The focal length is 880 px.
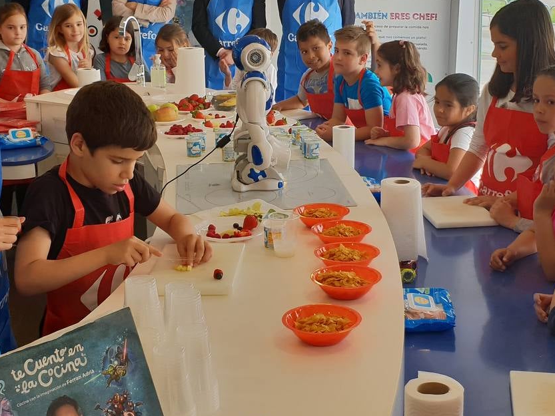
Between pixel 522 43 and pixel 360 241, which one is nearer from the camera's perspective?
pixel 360 241

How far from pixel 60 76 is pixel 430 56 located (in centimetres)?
377

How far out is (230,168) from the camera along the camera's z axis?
11.8ft

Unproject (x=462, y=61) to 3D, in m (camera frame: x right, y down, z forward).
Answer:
(1.70, -1.35, 8.10)

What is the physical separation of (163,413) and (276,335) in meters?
0.46

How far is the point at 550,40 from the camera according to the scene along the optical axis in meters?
3.33

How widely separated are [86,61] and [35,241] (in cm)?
368

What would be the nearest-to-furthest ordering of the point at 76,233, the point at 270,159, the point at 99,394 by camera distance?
the point at 99,394, the point at 76,233, the point at 270,159

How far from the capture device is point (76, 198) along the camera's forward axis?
2571 millimetres

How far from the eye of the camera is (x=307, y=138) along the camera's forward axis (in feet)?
12.1

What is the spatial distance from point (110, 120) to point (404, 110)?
231 centimetres

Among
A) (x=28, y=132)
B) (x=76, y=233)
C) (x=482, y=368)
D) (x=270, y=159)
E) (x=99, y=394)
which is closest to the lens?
(x=99, y=394)

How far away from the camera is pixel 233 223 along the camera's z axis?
275 cm

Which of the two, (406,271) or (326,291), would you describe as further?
(406,271)

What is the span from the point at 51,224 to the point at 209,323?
2.22 feet

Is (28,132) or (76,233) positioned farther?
(28,132)

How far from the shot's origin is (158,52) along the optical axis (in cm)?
607

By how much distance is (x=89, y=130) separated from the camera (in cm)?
246

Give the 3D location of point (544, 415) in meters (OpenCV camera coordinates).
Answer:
(0.57, 0.45, 1.90)

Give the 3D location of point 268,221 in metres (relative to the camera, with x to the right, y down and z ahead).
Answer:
(-0.03, 0.04, 2.55)

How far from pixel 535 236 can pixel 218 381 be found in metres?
1.43

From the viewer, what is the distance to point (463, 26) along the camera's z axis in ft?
26.2

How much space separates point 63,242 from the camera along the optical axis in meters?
2.58
